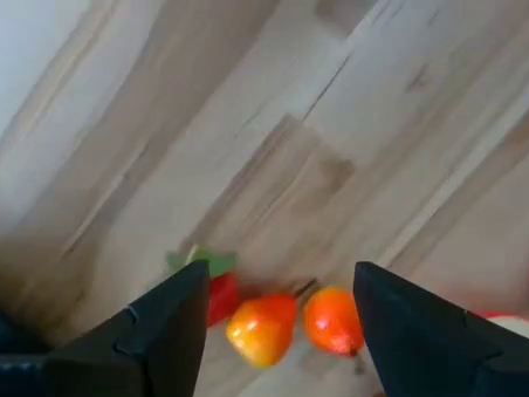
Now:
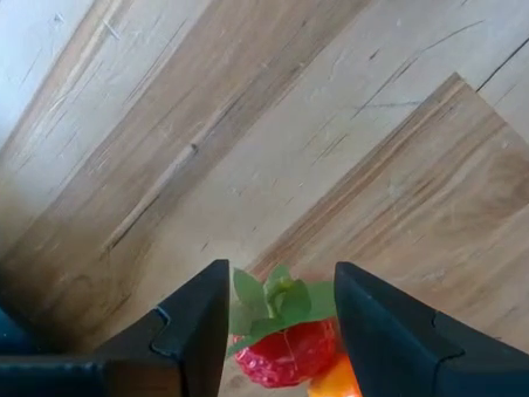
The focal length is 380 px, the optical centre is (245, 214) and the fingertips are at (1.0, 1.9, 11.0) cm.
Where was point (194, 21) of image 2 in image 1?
[118, 88]
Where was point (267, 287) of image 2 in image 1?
[189, 260]
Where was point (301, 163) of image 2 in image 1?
[201, 176]
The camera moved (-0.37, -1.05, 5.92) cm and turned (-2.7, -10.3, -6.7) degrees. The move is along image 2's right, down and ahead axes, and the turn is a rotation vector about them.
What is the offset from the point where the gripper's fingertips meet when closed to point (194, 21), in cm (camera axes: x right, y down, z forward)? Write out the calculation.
Match in image 1: (118, 88)
Lens distortion: small
Corrected for the turn = (118, 88) rotated by (2.7, 10.3, 6.7) degrees = (205, 63)
Parallax in y = 63 - 21 = 42 px
Pixels from centre = 63 - 214 = -151 px
Depth = (focal length * move down - pixels from centre * move ahead) / parallax = (380 * (-1.05) - (-151) * 5.92) / 42 = (-399 - (-893.92)) / 42 = 494.92 / 42 = 11.8 cm
Right of the camera = (x - centre x) * depth / focal length = (194 - 245) * 11.8 / 380 = -1.6 cm
Down from the camera = (y - centre y) * depth / focal length = (21 - 214) * 11.8 / 380 = -6.0 cm
Offset = (right, down, depth) - fingertips = (-1.6, -6.0, 11.8) - (1.0, 1.9, 11.0) = (-2.6, -7.9, 0.8) cm
Would closing now pinch that exact spot? no
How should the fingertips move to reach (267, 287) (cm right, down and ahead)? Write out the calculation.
Match in image 1: (189, 260)
Lens distortion: small
Corrected for the turn = (189, 260) rotated by (2.7, 10.3, 6.7) degrees = (254, 239)
Parallax in y = 239 - 287 = -48 px
Pixels from centre = 239 - 214 = 25 px
Depth = (focal length * move down - pixels from centre * move ahead) / parallax = (380 * (-1.05) - 25 * 5.92) / (-48) = (-399 - 148) / (-48) = -547 / (-48) = 11.4 cm
Right of the camera = (x - centre x) * depth / focal length = (267 - 245) * 11.4 / 380 = 0.7 cm
Down from the camera = (y - centre y) * depth / focal length = (287 - 214) * 11.4 / 380 = 2.2 cm
Offset = (right, down, depth) - fingertips = (0.7, 2.2, 11.4) - (1.0, 1.9, 11.0) = (-0.3, 0.3, 0.4) cm
Would closing now pinch that exact spot? yes
